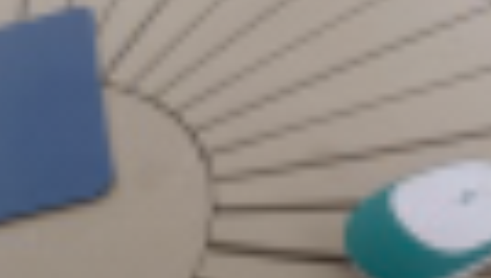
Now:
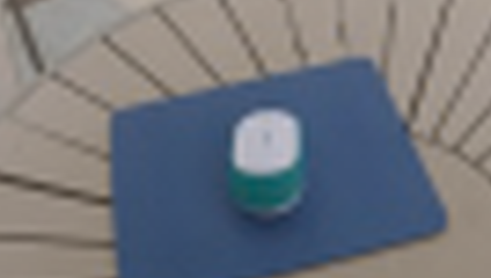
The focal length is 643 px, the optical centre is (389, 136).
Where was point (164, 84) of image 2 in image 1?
out of view
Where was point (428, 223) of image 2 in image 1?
[95, 183]
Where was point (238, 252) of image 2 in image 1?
out of view
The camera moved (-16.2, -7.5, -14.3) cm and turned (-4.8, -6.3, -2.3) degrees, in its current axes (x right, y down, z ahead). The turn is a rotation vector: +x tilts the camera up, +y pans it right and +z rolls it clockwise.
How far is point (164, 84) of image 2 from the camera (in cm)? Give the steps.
Match in image 1: out of view, so can't triangulate
Depth by eye ~ 59.5 cm
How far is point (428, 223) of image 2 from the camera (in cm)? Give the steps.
Match in image 1: (95, 183)
Lens distortion: too large to triangulate
Depth by eye ~ 49.2 cm
